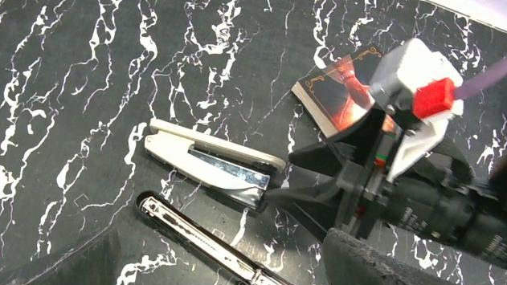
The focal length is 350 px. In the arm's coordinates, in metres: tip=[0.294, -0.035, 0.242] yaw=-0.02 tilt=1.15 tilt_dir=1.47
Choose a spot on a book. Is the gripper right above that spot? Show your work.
Book: at (332, 91)
Where the gripper would land: (185, 262)
Offset right in the picture: about 0.173 m
Offset up in the picture: about 0.207 m
Picture right, in the arm's axes = (cos(yaw), sin(yaw)) = (cos(-0.02), sin(-0.02)) = (1.000, -0.020)
Picture up, in the arm's axes = (-sin(yaw), cos(yaw)) = (0.020, 1.000)
Move = offset right * picture right + offset up * picture up = 0.173 * (1.000, -0.020) + 0.207 * (0.020, 1.000) = (0.177, 0.204) m
New position = tip + move = (0.294, -0.035) + (0.177, 0.204) = (0.471, 0.169) m
Length of the move = sqrt(0.177^2 + 0.204^2) = 0.270 m
Lined up (within 0.02 m)? 0.270 >= 0.02, so no
